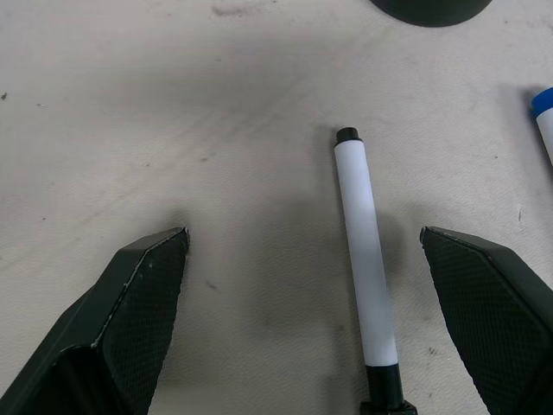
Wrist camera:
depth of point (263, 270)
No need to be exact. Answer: Around 102 mm.
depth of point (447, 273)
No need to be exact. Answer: Around 86 mm.
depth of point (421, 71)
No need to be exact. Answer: Around 124 mm.
